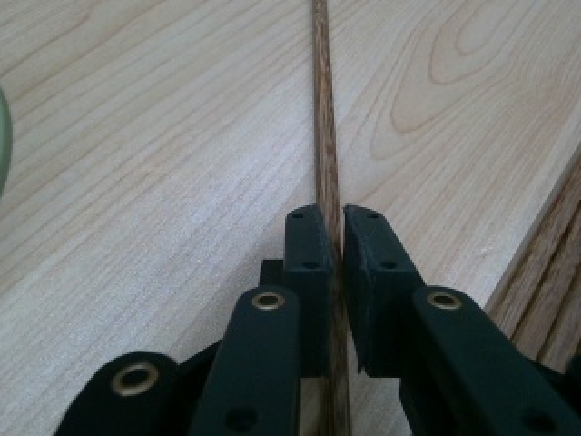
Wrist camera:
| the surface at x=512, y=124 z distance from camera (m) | 0.141 |
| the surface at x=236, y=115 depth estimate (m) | 0.138 |
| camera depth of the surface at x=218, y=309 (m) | 0.106 |
